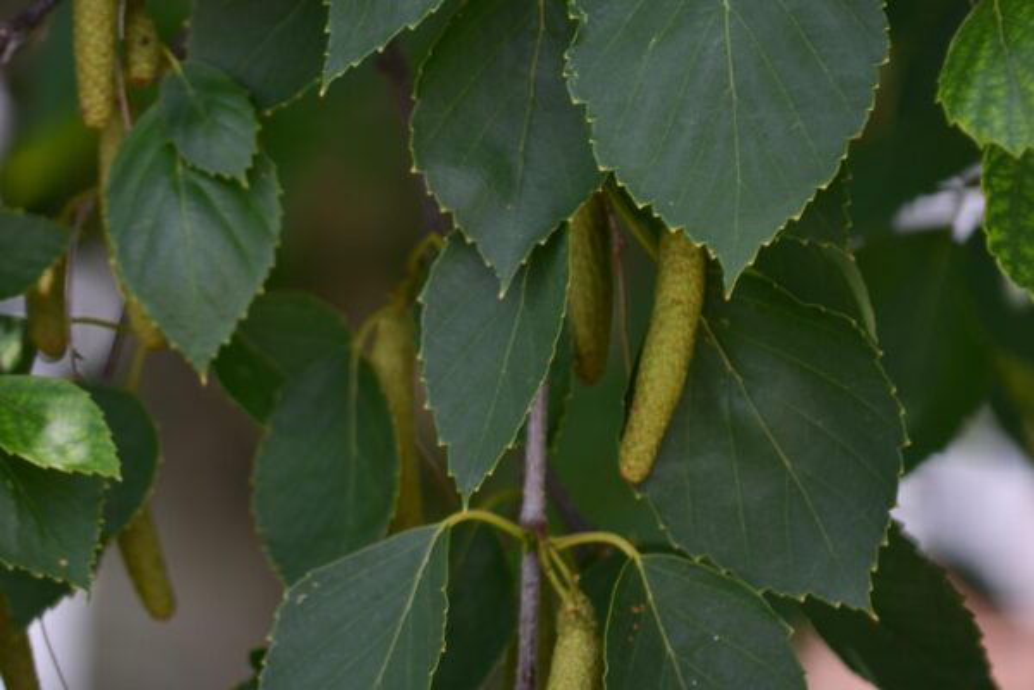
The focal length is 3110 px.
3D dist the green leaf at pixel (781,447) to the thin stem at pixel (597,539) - 2.5 centimeters.
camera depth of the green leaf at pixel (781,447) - 37.5 centimeters.
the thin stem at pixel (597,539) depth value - 38.0 centimeters.
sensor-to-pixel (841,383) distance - 37.5 centimeters.
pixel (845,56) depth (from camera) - 34.5 centimeters.
